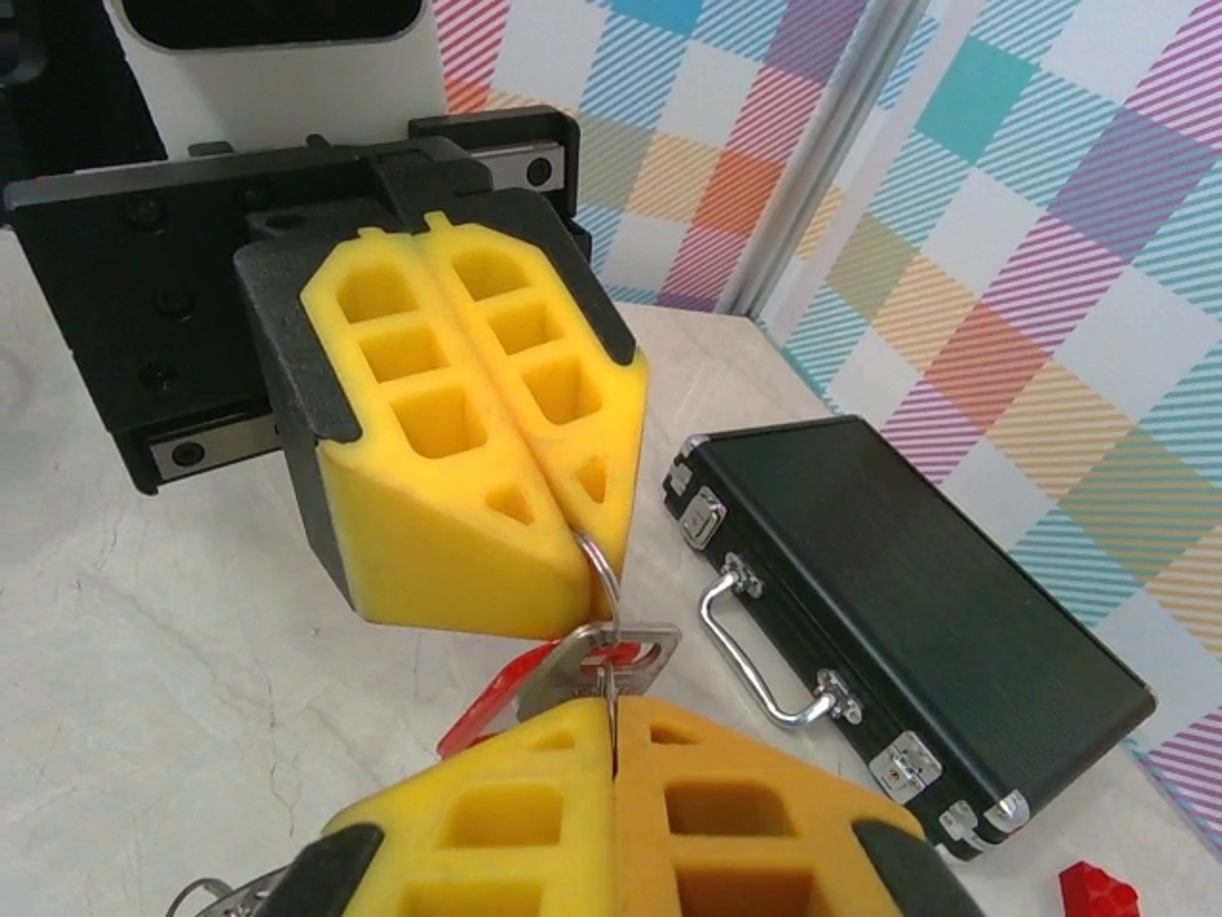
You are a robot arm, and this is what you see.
Operator: In this picture, how far from the camera is the black case?
A: 43 centimeters
B: 64 centimeters
Robot: A
